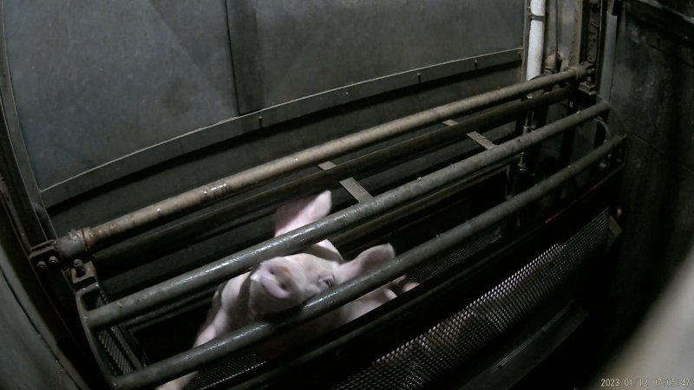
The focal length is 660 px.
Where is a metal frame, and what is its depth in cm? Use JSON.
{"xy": [324, 227], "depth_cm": 238.7}
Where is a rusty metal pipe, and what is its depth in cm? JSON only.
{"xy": [286, 165], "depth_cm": 257.5}
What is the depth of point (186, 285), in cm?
221.5
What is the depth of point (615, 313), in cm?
379.7
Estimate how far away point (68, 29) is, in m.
2.674
